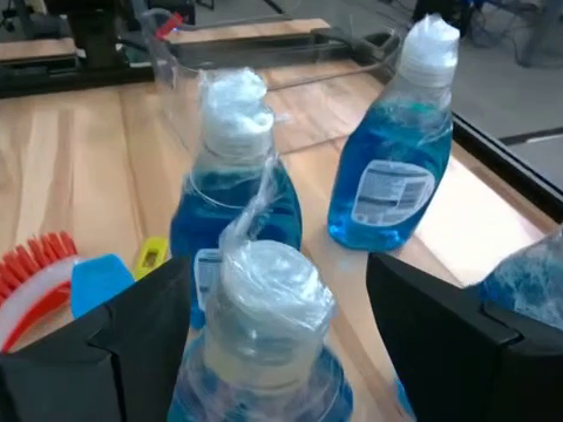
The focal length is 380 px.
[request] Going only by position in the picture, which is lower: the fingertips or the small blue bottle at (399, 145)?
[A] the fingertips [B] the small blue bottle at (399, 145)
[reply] [A]
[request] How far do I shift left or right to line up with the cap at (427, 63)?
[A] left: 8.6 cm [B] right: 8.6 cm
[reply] [B]
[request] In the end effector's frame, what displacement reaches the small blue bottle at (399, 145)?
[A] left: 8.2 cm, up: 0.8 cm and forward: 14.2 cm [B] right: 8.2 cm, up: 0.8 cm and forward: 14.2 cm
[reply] [B]
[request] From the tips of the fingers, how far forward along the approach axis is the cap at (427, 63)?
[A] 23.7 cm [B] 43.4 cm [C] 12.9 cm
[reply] [C]
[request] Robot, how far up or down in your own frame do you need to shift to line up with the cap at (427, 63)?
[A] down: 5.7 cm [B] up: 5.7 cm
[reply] [B]
